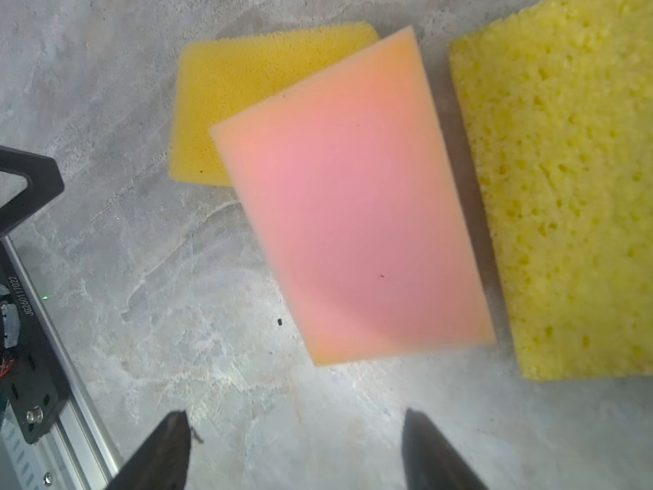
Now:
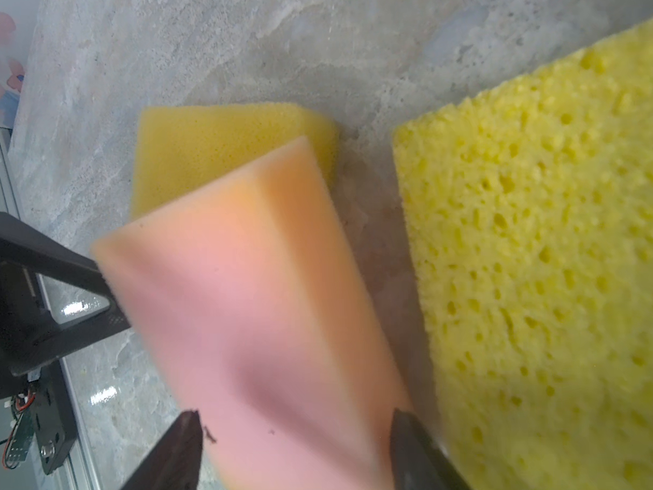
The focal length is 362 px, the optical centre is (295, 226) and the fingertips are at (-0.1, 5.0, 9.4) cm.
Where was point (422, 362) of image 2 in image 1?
[480, 214]
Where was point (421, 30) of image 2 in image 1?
out of view
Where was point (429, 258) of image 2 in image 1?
[483, 136]
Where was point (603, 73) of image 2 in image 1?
out of view
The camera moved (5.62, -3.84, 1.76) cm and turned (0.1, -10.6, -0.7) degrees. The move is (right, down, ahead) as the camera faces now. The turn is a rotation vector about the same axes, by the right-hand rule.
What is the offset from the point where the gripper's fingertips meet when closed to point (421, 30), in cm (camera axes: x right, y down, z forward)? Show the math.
In image 1: out of view, so can't triangulate
Depth by eye ≈ 12.0 cm
Right of the camera ≈ 4.2 cm
Down from the camera ≈ -6.1 cm
From the fingertips = (right, down, depth) - fingertips = (4.2, -6.1, 12.0) - (-0.1, 5.0, 9.4) = (4.3, -11.1, 2.6) cm
Between the fingers? no
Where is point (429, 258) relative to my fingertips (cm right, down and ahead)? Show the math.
In image 1: (483, 136)
Lens distortion: small
Without the rotation = (483, 136) rotated by (-0.1, 10.6, 0.7) degrees = (579, 128)
Parallax in x = 579 - 429 = 150 px
Pixels from centre = 579 - 295 = 284 px
Depth = (focal length * move right - pixels from centre * move ahead) / parallax = (362 * 5.62 - 284 * 1.76) / 150 = (2034.44 - 499.84) / 150 = 1534.6 / 150 = 10.2 cm
Right of the camera = (x - centre x) * depth / focal length = (429 - 295) * 10.2 / 362 = 3.8 cm
Down from the camera = (y - centre y) * depth / focal length = (258 - 226) * 10.2 / 362 = 0.9 cm
From the fingertips = (right, down, depth) - fingertips = (3.8, 0.9, 10.2) - (-0.1, 5.0, 9.4) = (3.9, -4.1, 0.8) cm
Between the fingers? no
